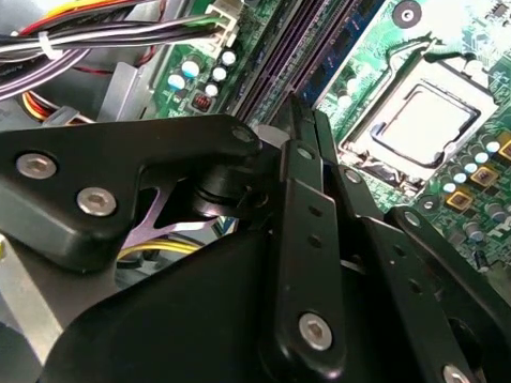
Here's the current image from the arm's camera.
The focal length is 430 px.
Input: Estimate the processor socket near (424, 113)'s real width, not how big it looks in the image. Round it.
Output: About 7 cm
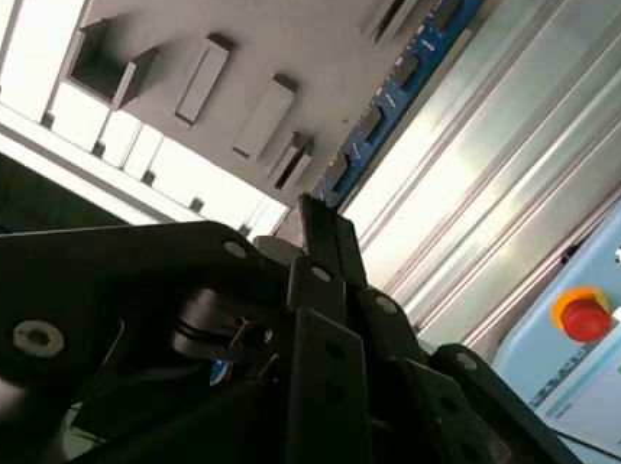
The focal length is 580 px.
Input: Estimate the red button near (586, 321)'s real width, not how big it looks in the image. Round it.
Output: About 3 cm
